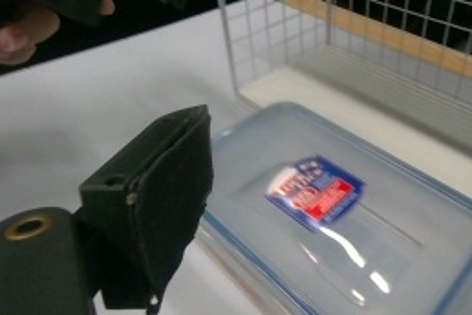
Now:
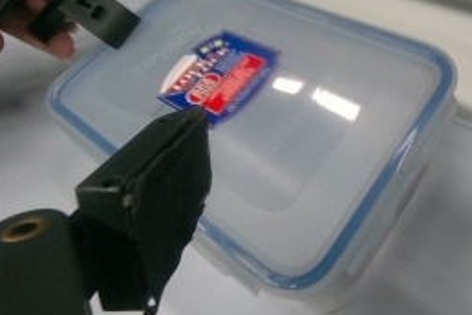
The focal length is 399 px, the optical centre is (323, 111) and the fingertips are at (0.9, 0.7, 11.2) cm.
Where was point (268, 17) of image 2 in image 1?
[351, 150]
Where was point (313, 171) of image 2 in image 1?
[391, 288]
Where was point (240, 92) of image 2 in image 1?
[334, 208]
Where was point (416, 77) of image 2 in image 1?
[467, 228]
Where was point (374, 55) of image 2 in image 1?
[434, 202]
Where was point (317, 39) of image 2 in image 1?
[391, 178]
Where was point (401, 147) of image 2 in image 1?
[456, 282]
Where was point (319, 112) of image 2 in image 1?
[395, 240]
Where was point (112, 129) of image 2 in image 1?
[230, 220]
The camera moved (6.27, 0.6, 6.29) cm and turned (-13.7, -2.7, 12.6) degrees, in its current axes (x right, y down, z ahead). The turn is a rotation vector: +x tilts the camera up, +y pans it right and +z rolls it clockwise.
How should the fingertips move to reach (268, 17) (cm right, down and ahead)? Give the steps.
Match in image 1: (351, 150)
Lens distortion: small
Corrected for the turn = (351, 150) rotated by (13.7, 2.7, -12.6) degrees = (368, 46)
Shift in x = 368 − 268 = 100 px
Pixels from centre = 368 − 323 = 45 px
Depth = (focal length × move right − pixels from centre × move ahead) / shift = (399 × 6.27 − 45 × 6.29) / 100 = (2501.73 − 283.05) / 100 = 2218.68 / 100 = 22.2 cm
Right of the camera = (x − centre x) × depth / focal length = (268 − 323) × 22.2 / 399 = -3.1 cm
Down from the camera = (y − centre y) × depth / focal length = (17 − 111) × 22.2 / 399 = -5.2 cm
Offset = (right, down, depth) − fingertips = (-3.1, -5.2, 22.2) − (0.9, 0.7, 11.2) = (-4.0, -5.9, 11.0) cm
Between the fingers? no
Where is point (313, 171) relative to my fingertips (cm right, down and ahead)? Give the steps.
Match in image 1: (391, 288)
Lens distortion: small
Corrected for the turn = (391, 288) rotated by (13.7, 2.7, -12.6) degrees = (430, 165)
Shift in x = 430 − 313 = 117 px
Pixels from centre = 430 − 323 = 107 px
Depth = (focal length × move right − pixels from centre × move ahead) / shift = (399 × 6.27 − 107 × 6.29) / 117 = (2501.73 − 673.03) / 117 = 1828.7 / 117 = 15.6 cm
Right of the camera = (x − centre x) × depth / focal length = (313 − 323) × 15.6 / 399 = -0.4 cm
Down from the camera = (y − centre y) × depth / focal length = (171 − 111) × 15.6 / 399 = 2.3 cm
Offset = (right, down, depth) − fingertips = (-0.4, 2.3, 15.6) − (0.9, 0.7, 11.2) = (-1.3, 1.6, 4.4) cm
Between the fingers? no
